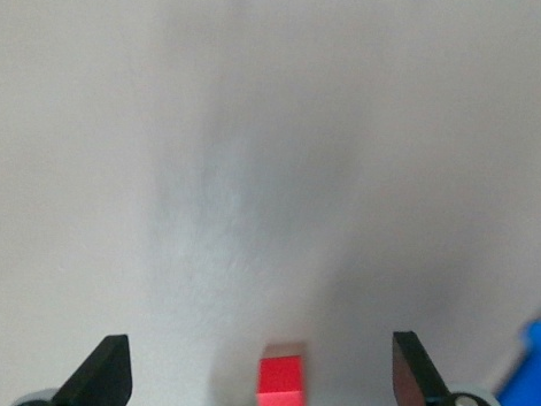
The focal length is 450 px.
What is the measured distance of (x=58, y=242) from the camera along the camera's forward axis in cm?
33.3

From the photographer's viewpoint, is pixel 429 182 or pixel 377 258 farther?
pixel 377 258

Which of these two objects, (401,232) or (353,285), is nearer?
(401,232)

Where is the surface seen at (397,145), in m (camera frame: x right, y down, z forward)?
(0.084, -0.038, 0.289)

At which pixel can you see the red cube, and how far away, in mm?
[279, 388], 369 mm

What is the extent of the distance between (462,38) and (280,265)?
0.199 meters

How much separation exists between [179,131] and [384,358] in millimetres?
259

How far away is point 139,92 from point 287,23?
0.330 ft

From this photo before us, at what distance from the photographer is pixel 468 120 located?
0.914ft

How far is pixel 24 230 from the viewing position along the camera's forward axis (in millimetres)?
329

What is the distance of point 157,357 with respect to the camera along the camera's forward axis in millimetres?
390

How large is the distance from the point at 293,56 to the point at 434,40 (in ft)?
0.278

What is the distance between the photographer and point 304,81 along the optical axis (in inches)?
10.59

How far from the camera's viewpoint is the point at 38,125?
0.946 ft

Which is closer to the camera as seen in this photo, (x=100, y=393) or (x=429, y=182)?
(x=100, y=393)

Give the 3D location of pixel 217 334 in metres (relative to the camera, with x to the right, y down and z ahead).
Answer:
(-0.043, 0.108, 0.376)

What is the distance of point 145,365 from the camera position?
395 millimetres

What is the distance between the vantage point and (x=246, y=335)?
37.6 centimetres
